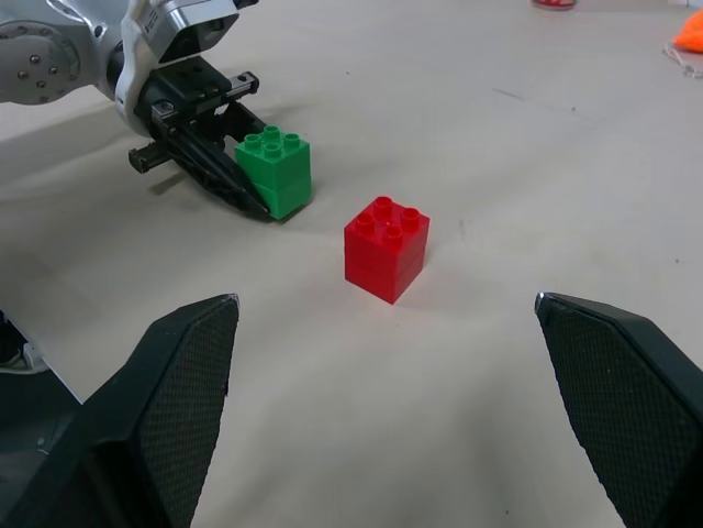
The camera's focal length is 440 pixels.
Q: Need depth of the red cube at [385, 248] from the camera.
A: 20 centimeters
Q: Say the depth of the spot at pixel [376, 297].
A: 22 centimeters
Q: Find the depth of the spot at pixel [615, 443].
A: 7 centimeters
Q: Farther one, the spot at pixel [88, 173] or the spot at pixel [157, 34]?
A: the spot at pixel [88, 173]
Q: Of the two, the spot at pixel [250, 228] and the spot at pixel [573, 332], which is closest to the camera?
A: the spot at pixel [573, 332]
